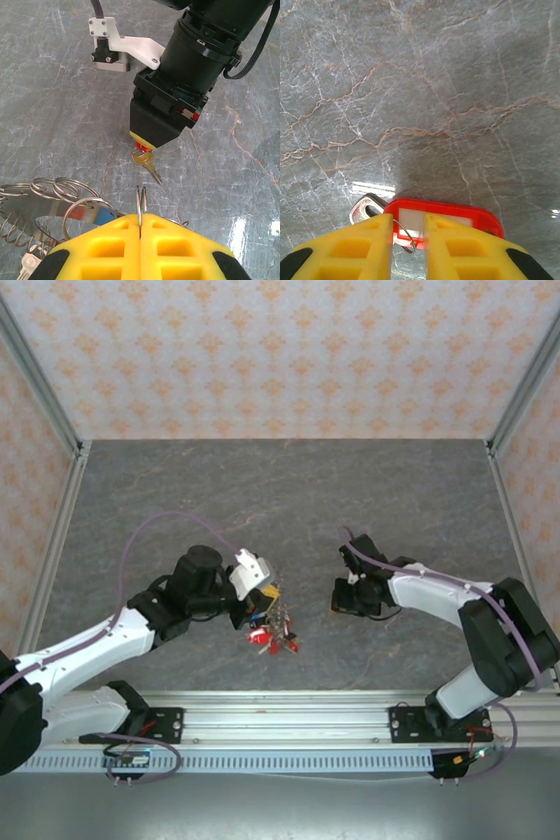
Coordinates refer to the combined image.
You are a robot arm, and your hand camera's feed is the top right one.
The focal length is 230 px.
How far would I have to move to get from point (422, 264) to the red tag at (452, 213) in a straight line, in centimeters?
Approx. 3 centimeters.
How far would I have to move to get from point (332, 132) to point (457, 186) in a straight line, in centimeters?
Approx. 6 centimeters.
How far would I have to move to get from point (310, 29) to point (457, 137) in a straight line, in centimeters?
Approx. 7 centimeters.
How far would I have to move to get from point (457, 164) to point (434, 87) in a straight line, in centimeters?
Approx. 3 centimeters.
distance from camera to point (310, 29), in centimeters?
Approx. 9 centimeters.
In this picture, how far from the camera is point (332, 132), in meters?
Approx. 0.10 meters.
